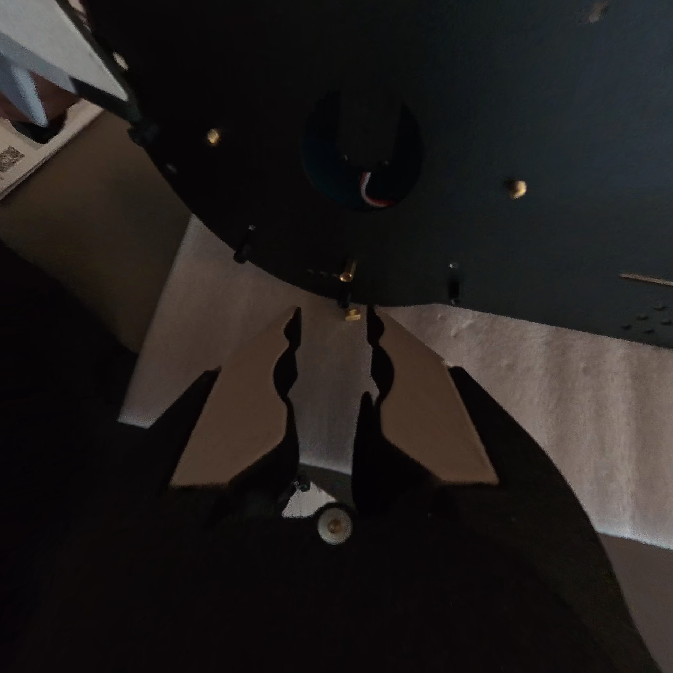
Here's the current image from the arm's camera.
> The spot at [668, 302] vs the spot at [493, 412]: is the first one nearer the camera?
no
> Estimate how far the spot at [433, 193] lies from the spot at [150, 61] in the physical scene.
9.2 centimetres
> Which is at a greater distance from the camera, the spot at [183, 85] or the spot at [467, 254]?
the spot at [467, 254]
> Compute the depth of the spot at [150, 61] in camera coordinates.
8.3 centimetres
